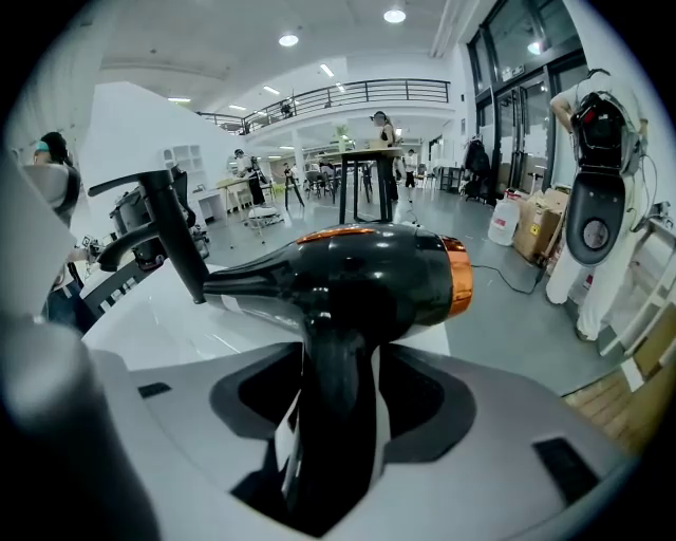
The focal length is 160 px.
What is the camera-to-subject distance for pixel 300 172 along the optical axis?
4945 mm

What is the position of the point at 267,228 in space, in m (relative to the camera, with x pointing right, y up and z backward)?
(-0.964, 0.488, -2.040)

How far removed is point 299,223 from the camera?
2.043m

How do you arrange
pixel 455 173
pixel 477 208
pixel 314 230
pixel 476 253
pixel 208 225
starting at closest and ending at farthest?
1. pixel 476 253
2. pixel 314 230
3. pixel 477 208
4. pixel 208 225
5. pixel 455 173

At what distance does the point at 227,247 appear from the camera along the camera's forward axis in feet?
5.381

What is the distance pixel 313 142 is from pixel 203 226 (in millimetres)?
4578

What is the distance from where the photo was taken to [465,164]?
8.572 feet

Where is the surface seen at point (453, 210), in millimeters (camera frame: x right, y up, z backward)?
(1863, 860, -2134)

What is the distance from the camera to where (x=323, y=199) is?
343.1 centimetres

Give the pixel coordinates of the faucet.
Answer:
(174, 243)

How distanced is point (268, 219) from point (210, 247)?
2.986ft

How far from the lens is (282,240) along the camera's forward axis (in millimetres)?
1610

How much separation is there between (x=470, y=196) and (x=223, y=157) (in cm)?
659.0

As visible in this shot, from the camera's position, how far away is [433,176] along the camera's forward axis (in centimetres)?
438.7

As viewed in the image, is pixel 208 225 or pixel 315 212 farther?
pixel 208 225

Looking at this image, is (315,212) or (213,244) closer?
(213,244)

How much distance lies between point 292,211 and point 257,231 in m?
0.933

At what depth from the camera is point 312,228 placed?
1.827 m
